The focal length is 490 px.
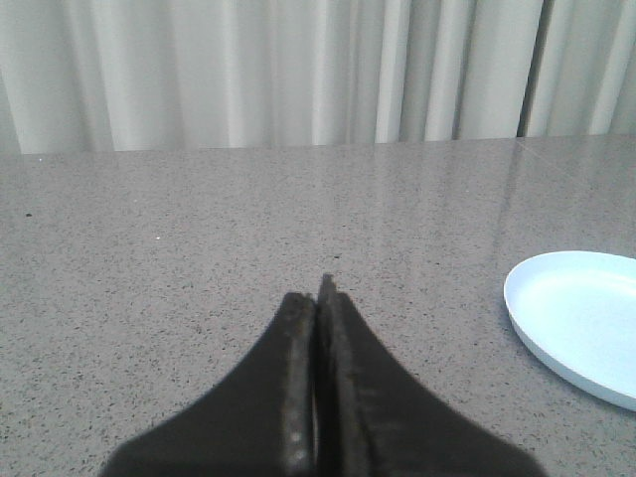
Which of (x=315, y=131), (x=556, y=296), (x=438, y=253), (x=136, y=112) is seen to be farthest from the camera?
(x=315, y=131)

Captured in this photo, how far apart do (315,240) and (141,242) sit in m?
0.180

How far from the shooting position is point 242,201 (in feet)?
1.962

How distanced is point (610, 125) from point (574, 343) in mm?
633

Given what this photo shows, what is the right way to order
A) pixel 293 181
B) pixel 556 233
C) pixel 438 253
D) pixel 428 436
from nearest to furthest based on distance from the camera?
1. pixel 428 436
2. pixel 438 253
3. pixel 556 233
4. pixel 293 181

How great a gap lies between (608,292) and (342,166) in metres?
0.380

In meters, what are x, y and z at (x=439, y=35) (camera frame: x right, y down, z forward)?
(0.185, -0.278, 0.751)

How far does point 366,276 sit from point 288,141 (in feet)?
1.318

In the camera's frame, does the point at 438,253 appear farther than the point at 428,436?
Yes

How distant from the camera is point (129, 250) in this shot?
493mm

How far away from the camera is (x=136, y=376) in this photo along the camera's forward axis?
343 mm

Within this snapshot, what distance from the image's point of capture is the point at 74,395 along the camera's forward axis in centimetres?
32.7

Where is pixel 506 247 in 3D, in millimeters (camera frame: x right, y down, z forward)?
(193, 32, 503)

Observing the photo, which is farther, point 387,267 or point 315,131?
point 315,131

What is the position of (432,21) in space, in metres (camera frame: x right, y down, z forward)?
(0.174, -0.297, 0.748)

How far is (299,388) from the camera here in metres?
0.077

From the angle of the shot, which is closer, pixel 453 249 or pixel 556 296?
pixel 556 296

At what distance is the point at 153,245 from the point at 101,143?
34.2 centimetres

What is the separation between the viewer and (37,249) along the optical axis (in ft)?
1.620

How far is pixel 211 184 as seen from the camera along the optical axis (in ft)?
2.112

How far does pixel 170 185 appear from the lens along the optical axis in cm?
63.9

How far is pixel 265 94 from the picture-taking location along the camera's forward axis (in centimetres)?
76.0

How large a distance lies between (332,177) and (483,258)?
0.253 metres
